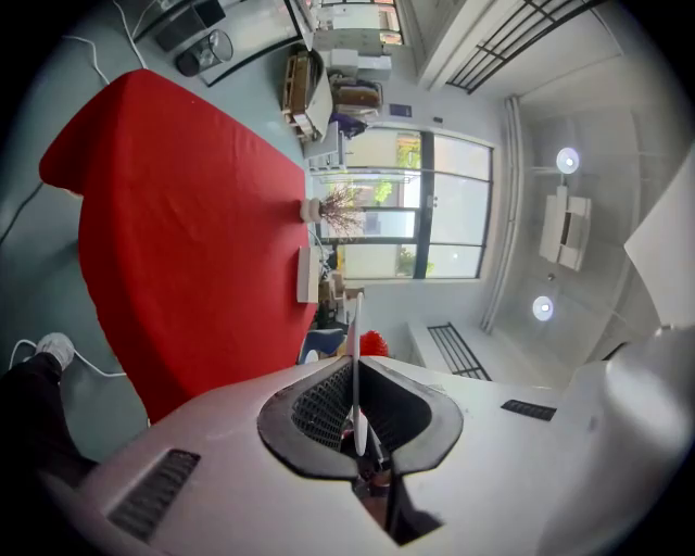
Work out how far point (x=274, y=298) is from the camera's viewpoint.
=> Estimated at 44.0 centimetres.
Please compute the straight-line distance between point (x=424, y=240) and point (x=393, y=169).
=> Just about 176.7 centimetres.
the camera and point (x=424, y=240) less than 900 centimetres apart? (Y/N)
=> Y
